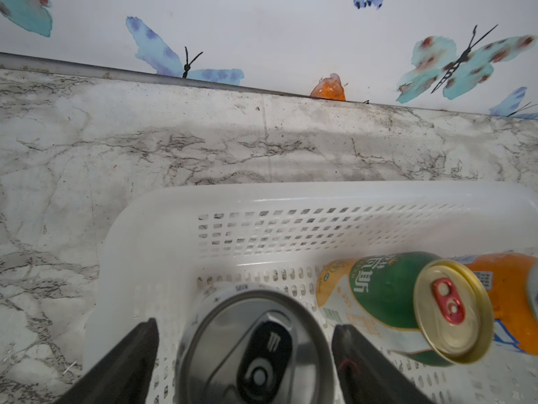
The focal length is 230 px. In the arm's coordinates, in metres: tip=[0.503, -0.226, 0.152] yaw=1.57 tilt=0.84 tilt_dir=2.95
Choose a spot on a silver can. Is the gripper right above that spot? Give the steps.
Silver can: at (253, 354)
Where the gripper would land: (244, 334)
Error right in the image ≈ -0.001 m
Error up in the image ≈ -0.003 m
Image right, in the arm's axes = (cos(yaw), sin(yaw)) = (cos(1.57), sin(1.57)) = (0.001, 1.000)
Image up, in the arm's axes = (-sin(yaw), cos(yaw)) = (-1.000, 0.001)
Move = error right × image right + error up × image up = -0.001 × (0.001, 1.000) + (-0.003) × (-1.000, 0.001) = (0.003, -0.001) m
Goal = tip + move = (0.503, -0.226) + (0.003, -0.001) = (0.506, -0.227) m
Length of the move = √(0.003² + (-0.001)²) = 0.003 m
Lined up (within 0.02 m)? 0.003 < 0.02, so yes
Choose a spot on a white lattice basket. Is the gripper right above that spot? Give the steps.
White lattice basket: at (190, 236)
Where the gripper would land: (244, 334)
Error right in the image ≈ -0.026 m
Error up in the image ≈ 0.050 m
Image right, in the arm's axes = (cos(yaw), sin(yaw)) = (cos(1.57), sin(1.57)) = (0.001, 1.000)
Image up, in the arm's axes = (-sin(yaw), cos(yaw)) = (-1.000, 0.001)
Move = error right × image right + error up × image up = -0.026 × (0.001, 1.000) + 0.050 × (-1.000, 0.001) = (-0.050, -0.026) m
Goal = tip + move = (0.503, -0.226) + (-0.050, -0.026) = (0.453, -0.252) m
Length of the move = √((-0.050)² + (-0.026)²) = 0.056 m
Lined up (within 0.02 m)? 0.056 ≥ 0.02, so no
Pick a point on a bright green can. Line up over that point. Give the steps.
Bright green can: at (414, 300)
Where the gripper would land: (244, 334)
Error right in the image ≈ 0.100 m
Error up in the image ≈ 0.011 m
Image right, in the arm's axes = (cos(yaw), sin(yaw)) = (cos(1.57), sin(1.57)) = (0.001, 1.000)
Image up, in the arm's axes = (-sin(yaw), cos(yaw)) = (-1.000, 0.001)
Move = error right × image right + error up × image up = 0.100 × (0.001, 1.000) + 0.011 × (-1.000, 0.001) = (-0.011, 0.100) m
Goal = tip + move = (0.503, -0.226) + (-0.011, 0.100) = (0.492, -0.126) m
Length of the move = √((-0.011)² + 0.100²) = 0.101 m
Lined up already (within 0.02 m)? 0.101 ≥ 0.02, so no
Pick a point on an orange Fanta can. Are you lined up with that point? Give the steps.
Orange Fanta can: at (506, 274)
Where the gripper would land: (244, 334)
Error right in the image ≈ 0.186 m
Error up in the image ≈ 0.026 m
Image right, in the arm's axes = (cos(yaw), sin(yaw)) = (cos(1.57), sin(1.57)) = (0.001, 1.000)
Image up, in the arm's axes = (-sin(yaw), cos(yaw)) = (-1.000, 0.001)
Move = error right × image right + error up × image up = 0.186 × (0.001, 1.000) + 0.026 × (-1.000, 0.001) = (-0.026, 0.186) m
Goal = tip + move = (0.503, -0.226) + (-0.026, 0.186) = (0.477, -0.040) m
Length of the move = √((-0.026)² + 0.186²) = 0.188 m
Lined up (within 0.02 m)? 0.188 ≥ 0.02, so no
